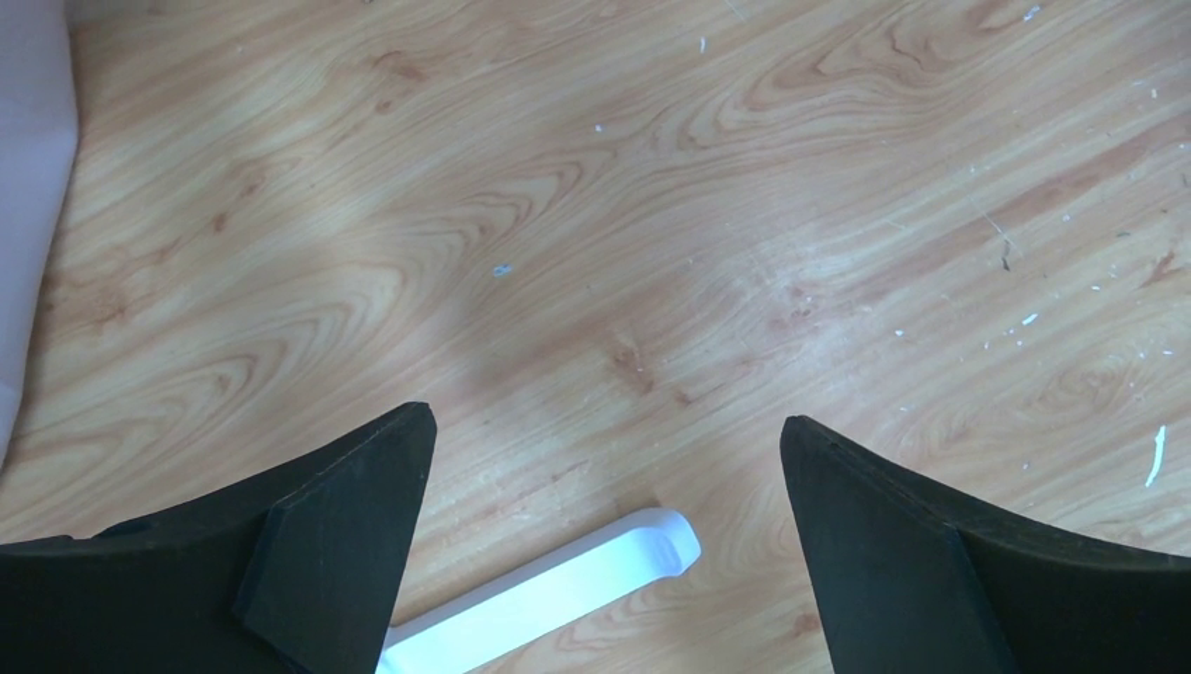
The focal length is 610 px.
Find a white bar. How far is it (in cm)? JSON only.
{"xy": [642, 548], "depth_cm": 29.2}
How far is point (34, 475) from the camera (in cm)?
29.6
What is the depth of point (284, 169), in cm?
28.7
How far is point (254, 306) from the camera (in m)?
0.29
